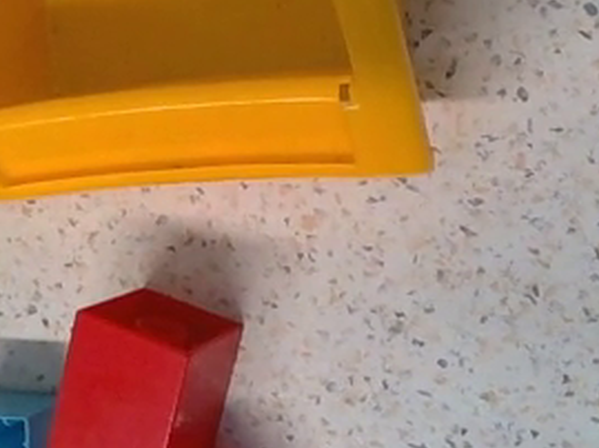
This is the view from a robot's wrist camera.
Question: How far away does point (41, 118) sit from the point where this was shot?
Answer: From where the picture was taken, point (41, 118) is about 7.6 inches away.

Question: Point (340, 344) is less than 20 inches from camera, true? Reply YES or NO.
Answer: YES.

Question: point (114, 36) further than 20 inches from cam
Reply YES or NO.
Answer: NO.

Question: Determine the distance from point (318, 207) to point (238, 415).
Answer: The distance of point (318, 207) from point (238, 415) is about 2.4 inches.

Question: Length of the straight line joining point (69, 131) and point (340, 344)?
Answer: The actual distance between point (69, 131) and point (340, 344) is close to 3.4 inches.

